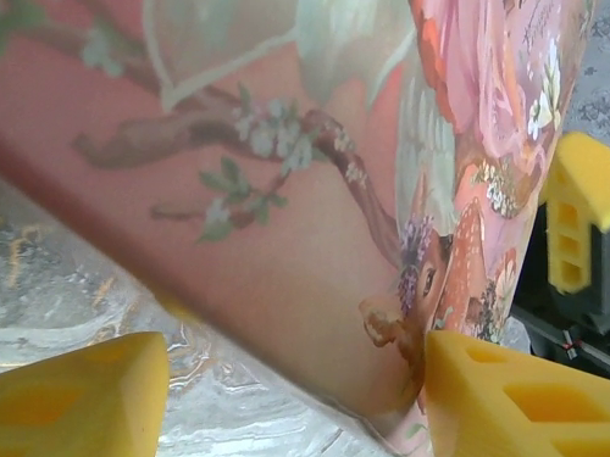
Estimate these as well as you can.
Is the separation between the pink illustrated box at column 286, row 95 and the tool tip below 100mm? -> yes
